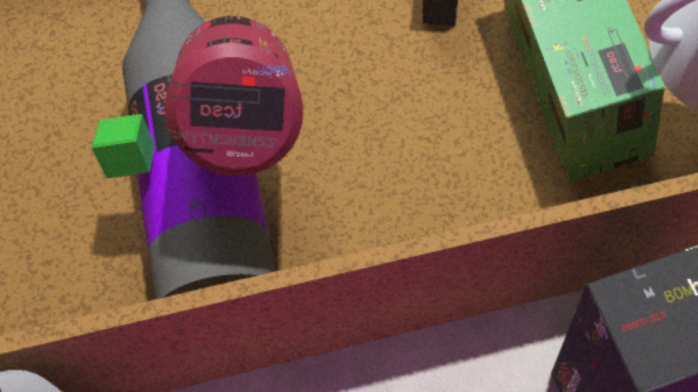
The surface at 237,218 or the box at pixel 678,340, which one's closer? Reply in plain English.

Looks like the box at pixel 678,340.

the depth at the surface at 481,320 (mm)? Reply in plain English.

It's roughly 598 millimeters from the lens.

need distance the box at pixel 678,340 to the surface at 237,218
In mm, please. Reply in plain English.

Close to 276 millimeters.

